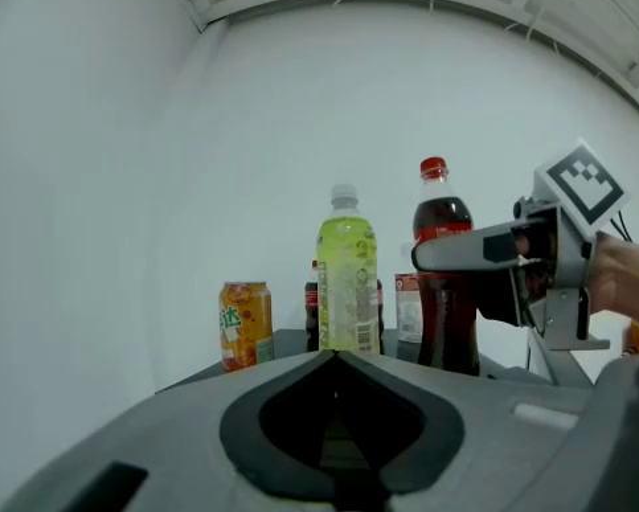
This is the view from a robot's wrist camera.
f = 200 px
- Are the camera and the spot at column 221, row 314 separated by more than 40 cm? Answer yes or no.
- no
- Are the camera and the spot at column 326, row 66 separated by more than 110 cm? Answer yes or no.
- no
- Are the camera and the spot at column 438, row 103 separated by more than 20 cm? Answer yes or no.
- yes
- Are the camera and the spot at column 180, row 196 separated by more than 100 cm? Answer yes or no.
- no
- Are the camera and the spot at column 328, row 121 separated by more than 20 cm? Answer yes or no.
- yes
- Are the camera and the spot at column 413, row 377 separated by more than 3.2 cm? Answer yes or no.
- yes
